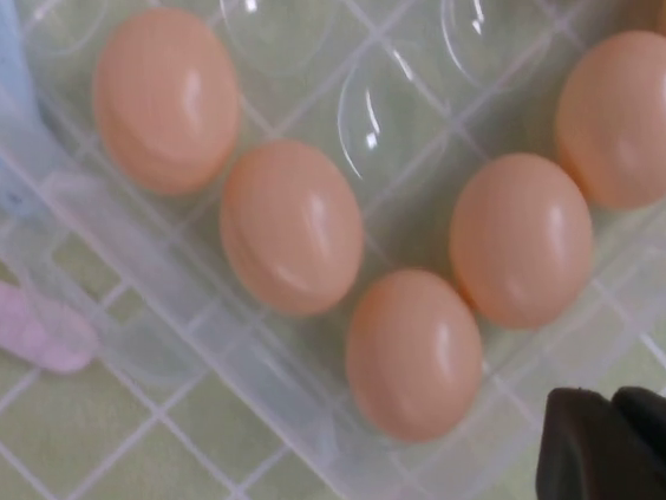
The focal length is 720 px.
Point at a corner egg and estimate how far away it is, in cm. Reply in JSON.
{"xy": [413, 354], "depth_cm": 22.2}
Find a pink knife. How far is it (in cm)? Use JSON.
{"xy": [25, 325], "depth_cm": 27.1}
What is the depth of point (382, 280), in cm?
23.9
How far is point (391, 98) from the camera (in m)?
0.260
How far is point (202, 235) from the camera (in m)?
0.268
